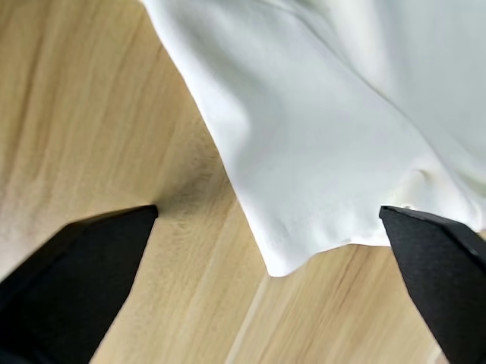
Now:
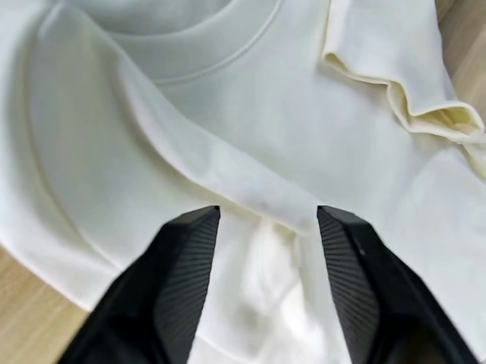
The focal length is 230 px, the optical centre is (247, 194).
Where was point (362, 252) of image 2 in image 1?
on the gripper
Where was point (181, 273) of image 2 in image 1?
on the gripper
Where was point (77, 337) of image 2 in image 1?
on the gripper
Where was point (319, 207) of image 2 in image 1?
on the gripper
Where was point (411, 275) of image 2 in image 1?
on the gripper
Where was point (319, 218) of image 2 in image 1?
on the gripper
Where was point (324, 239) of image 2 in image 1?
on the gripper
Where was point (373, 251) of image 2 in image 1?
on the gripper
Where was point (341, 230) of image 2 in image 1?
on the gripper
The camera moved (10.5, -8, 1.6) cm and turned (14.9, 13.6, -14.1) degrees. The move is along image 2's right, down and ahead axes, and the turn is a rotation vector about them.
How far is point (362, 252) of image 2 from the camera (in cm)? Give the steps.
Same point in image 1: it moves with the camera, so can't triangulate
Estimated depth ~ 6.4 cm
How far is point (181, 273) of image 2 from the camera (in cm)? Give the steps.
Same point in image 1: it moves with the camera, so can't triangulate
Estimated depth ~ 6.4 cm
